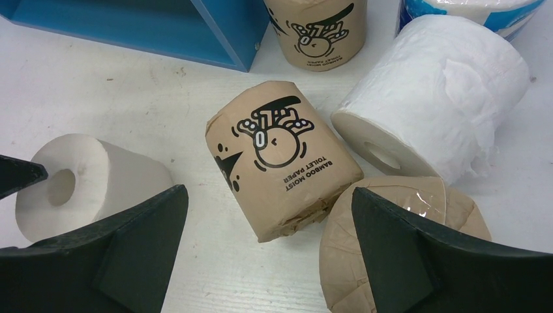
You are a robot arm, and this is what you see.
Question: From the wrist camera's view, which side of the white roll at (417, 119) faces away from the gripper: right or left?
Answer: Right.

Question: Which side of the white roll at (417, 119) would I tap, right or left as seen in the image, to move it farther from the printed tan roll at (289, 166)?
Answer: Left.

